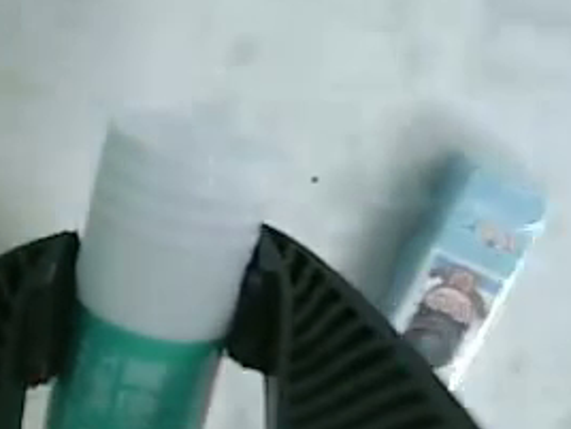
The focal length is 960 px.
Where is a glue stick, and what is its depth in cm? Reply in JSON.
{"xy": [152, 229], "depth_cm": 12.2}
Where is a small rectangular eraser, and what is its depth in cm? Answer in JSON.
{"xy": [461, 267], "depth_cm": 15.9}
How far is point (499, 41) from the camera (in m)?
0.168
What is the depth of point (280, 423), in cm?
9.7
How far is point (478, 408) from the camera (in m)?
0.178
